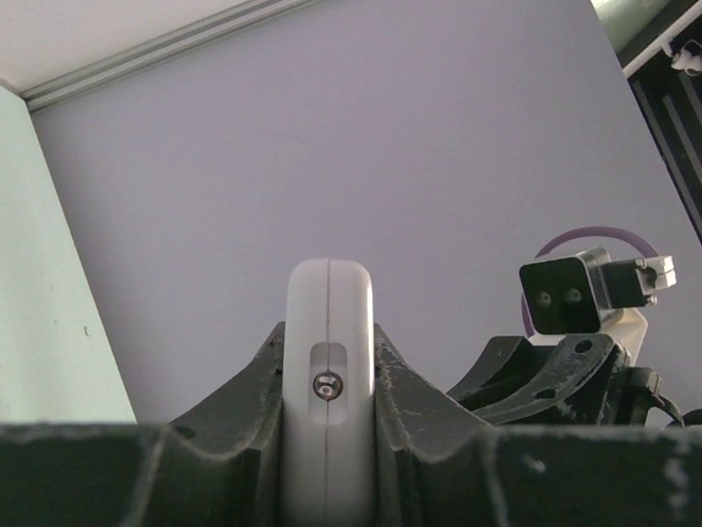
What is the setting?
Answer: It is an indoor space with plain, pale panels or walls.
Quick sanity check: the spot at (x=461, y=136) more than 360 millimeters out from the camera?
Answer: yes
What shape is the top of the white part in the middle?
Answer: Rounded
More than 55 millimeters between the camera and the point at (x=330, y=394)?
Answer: yes
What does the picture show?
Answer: A white, rounded part with a screw sits between dark gripper jaws, with a metal device and a purple cable to the right and a plain grey panel behind.
